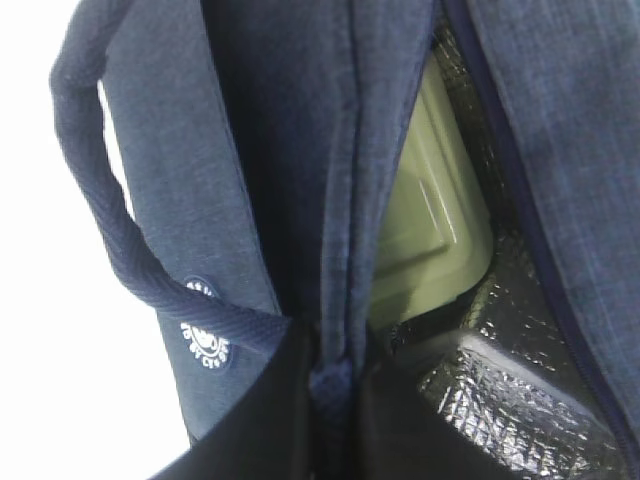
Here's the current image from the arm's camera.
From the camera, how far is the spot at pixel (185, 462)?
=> That's 6.4 centimetres.
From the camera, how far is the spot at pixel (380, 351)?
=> That's 10.0 centimetres.
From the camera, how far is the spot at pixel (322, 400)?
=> That's 8.8 centimetres.
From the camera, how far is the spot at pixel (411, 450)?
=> That's 6.7 centimetres.
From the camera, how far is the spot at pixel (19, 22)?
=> That's 23.4 centimetres.
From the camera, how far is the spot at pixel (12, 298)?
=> That's 22.7 centimetres.
